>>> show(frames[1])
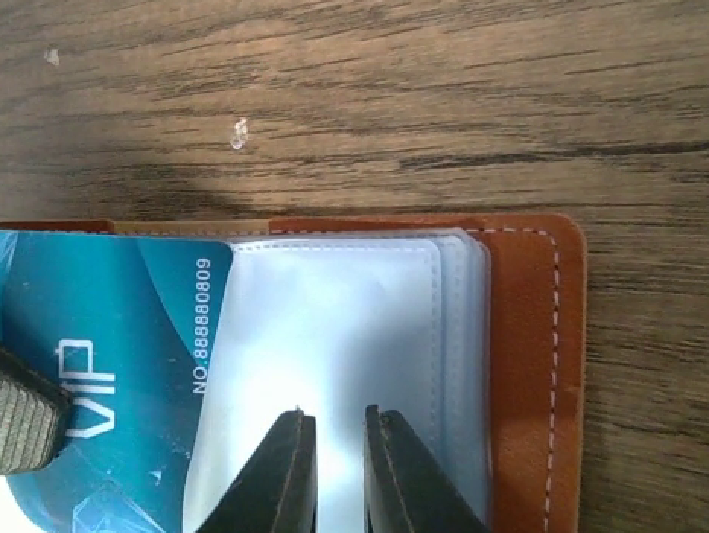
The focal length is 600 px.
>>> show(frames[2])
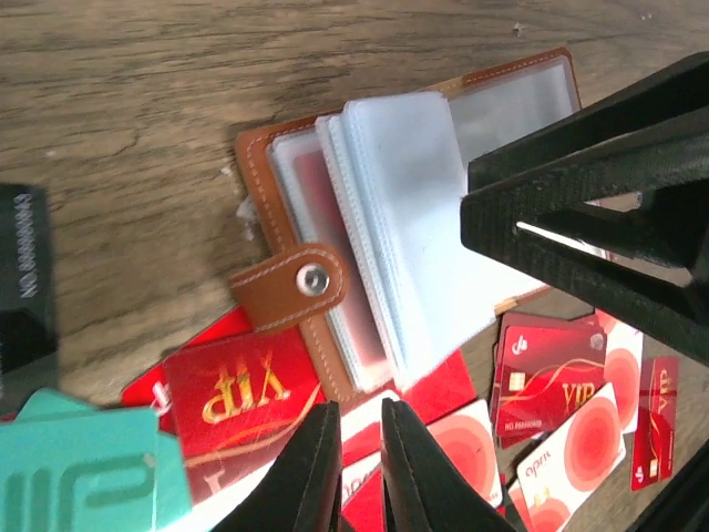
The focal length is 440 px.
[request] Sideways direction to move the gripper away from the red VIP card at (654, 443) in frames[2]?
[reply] Left.
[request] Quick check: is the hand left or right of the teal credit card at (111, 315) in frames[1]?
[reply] Right.
